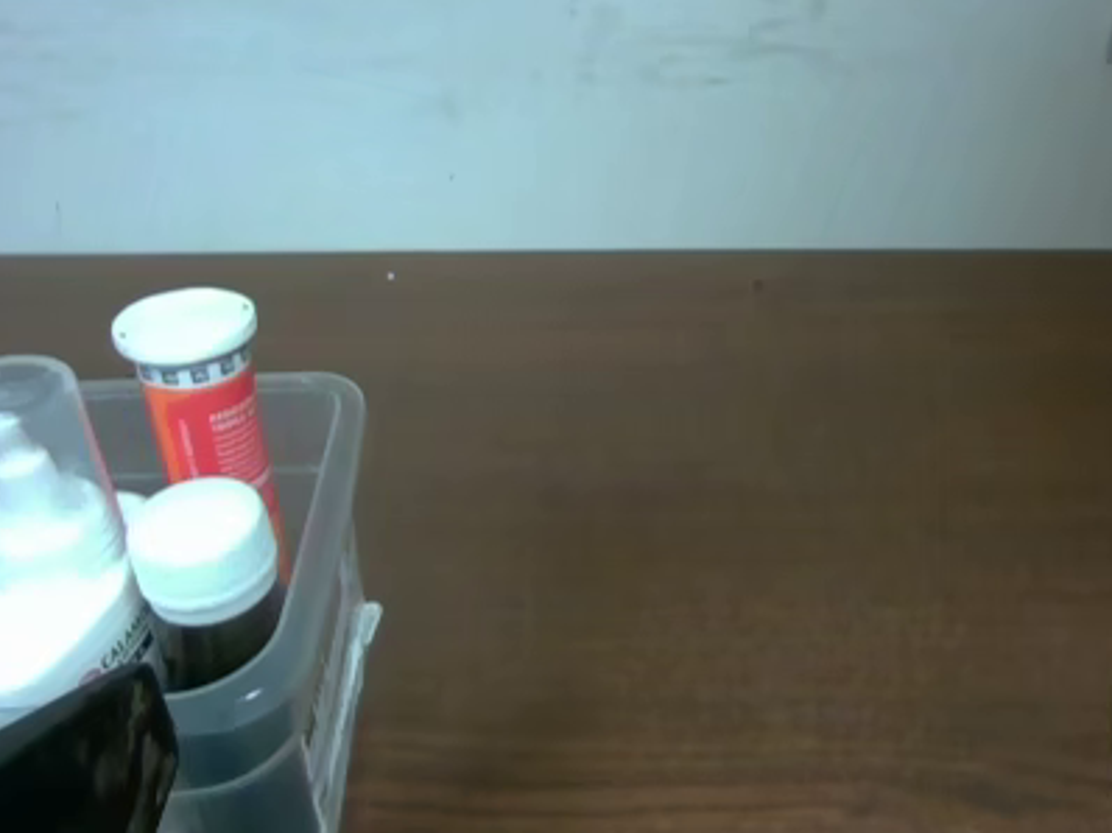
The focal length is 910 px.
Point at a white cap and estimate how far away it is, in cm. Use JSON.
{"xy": [202, 532], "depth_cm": 20.2}
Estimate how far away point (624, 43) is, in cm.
56.8
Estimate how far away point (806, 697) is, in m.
0.304
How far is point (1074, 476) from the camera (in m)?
0.409
